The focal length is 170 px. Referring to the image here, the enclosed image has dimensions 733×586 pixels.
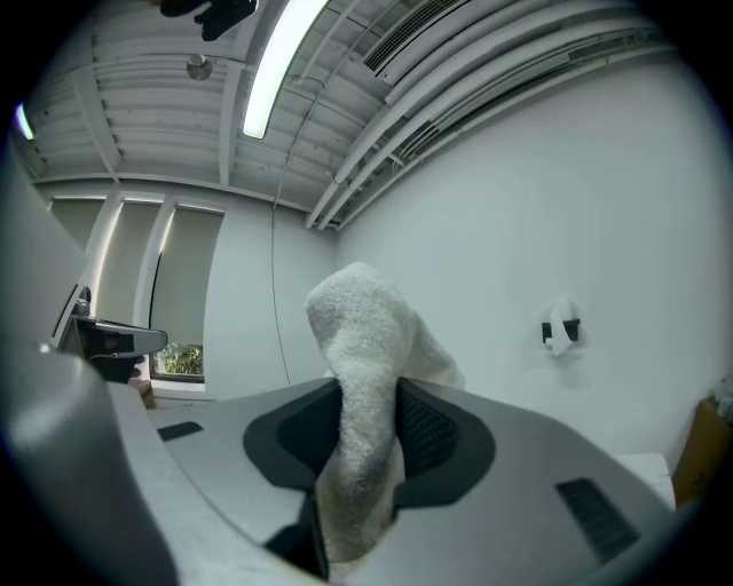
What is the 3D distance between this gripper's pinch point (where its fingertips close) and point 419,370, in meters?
0.046

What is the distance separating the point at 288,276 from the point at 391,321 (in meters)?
2.157

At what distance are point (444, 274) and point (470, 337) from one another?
43.2cm

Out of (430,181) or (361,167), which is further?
(361,167)

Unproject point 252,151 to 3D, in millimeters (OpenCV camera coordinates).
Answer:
(-1245, -1507, 1290)

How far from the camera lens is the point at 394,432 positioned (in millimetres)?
92

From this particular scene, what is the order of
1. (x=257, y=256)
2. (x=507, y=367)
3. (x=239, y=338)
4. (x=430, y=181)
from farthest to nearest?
1. (x=257, y=256)
2. (x=239, y=338)
3. (x=430, y=181)
4. (x=507, y=367)

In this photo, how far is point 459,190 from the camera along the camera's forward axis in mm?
1011

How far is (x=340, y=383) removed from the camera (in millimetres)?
92

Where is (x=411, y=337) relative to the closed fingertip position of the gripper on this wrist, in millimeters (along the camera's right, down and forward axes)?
(36, -23, 10)

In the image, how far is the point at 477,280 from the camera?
2.996 feet

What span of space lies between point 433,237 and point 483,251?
1.262 feet

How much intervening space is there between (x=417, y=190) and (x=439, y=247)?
0.592 metres

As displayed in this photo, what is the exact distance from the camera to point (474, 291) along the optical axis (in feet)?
3.025

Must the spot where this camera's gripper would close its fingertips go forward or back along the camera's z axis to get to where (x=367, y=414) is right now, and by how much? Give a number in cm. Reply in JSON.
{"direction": "back", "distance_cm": 2.1}

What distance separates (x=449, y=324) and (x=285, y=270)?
1.880m

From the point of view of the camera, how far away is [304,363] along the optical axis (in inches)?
75.44

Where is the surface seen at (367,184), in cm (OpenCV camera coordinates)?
(-4.4, -139.0, 197.1)

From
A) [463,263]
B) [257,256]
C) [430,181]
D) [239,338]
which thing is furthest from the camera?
[257,256]

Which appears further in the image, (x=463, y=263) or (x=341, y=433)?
(x=463, y=263)

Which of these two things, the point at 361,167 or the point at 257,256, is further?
the point at 257,256

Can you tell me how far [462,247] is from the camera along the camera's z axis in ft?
3.275

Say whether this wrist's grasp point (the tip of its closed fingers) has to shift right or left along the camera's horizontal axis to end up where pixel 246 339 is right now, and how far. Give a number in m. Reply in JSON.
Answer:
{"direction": "left", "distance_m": 1.343}

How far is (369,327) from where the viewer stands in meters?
0.103

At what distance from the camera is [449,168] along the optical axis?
1068mm

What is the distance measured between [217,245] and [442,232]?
89.78 inches

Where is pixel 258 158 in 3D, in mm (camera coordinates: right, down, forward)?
(-1226, -1484, 1390)
